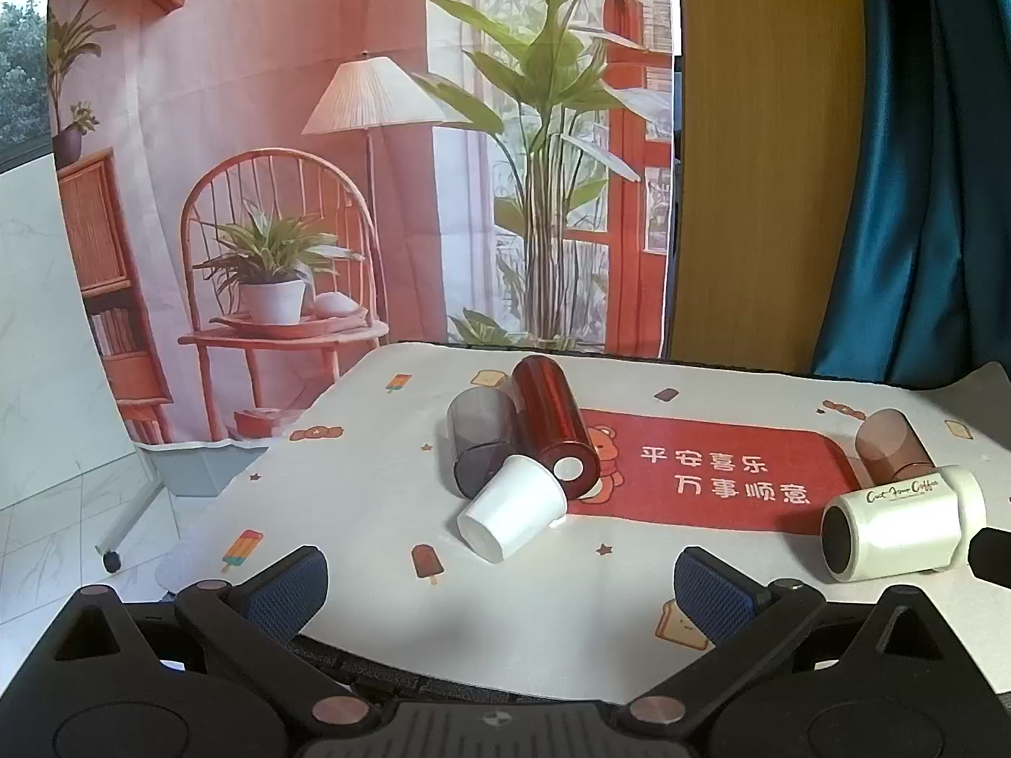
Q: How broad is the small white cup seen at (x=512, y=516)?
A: 55 millimeters
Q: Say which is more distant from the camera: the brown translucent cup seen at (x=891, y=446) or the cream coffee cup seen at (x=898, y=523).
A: the brown translucent cup
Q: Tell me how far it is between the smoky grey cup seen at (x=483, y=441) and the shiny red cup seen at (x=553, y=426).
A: 66 millimeters
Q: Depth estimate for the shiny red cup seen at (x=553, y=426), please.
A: 474 millimeters
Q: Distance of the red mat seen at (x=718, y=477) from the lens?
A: 487 millimeters
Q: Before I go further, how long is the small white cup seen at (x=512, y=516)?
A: 85 millimeters
